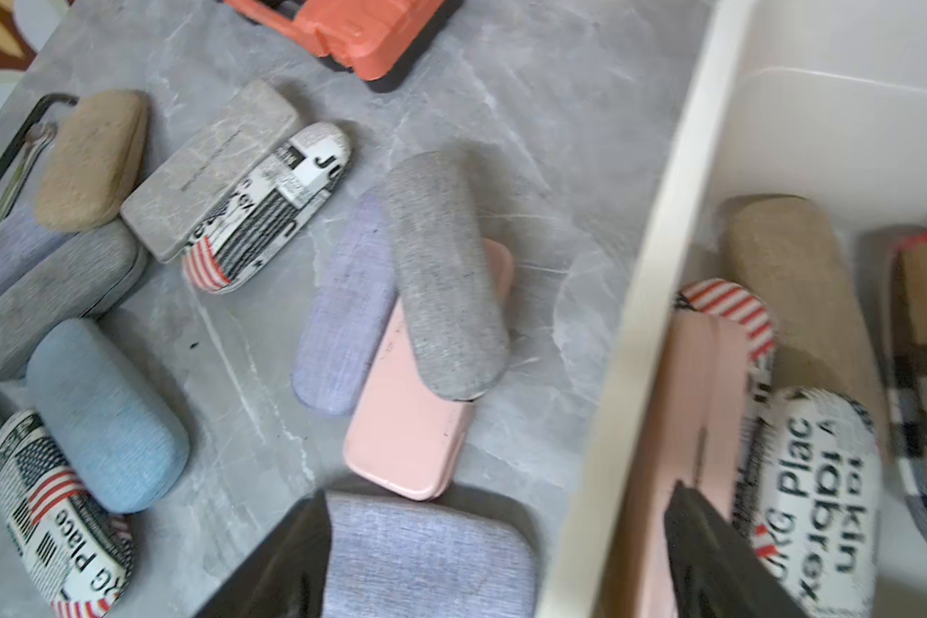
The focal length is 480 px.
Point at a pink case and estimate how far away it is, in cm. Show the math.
Position in the image: (408, 429)
Edges: (364, 385), (470, 423)
Apparent size = sqrt((470 - 364)^2 + (423 - 385)^2) = 113 px
Actual size: about 7.3 cm
Depth = focal length * actual size / apparent size = 480 * 7.3 / 113 = 31.0 cm
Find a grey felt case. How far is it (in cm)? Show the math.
Position in the image: (184, 189)
Edges: (139, 239), (281, 96)
Apparent size = sqrt((281 - 139)^2 + (239 - 96)^2) = 202 px
Actual size: about 15.9 cm
Depth = focal length * actual size / apparent size = 480 * 15.9 / 202 = 37.8 cm
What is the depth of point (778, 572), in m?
0.217
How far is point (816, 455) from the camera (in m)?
0.219
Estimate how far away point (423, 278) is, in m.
0.294
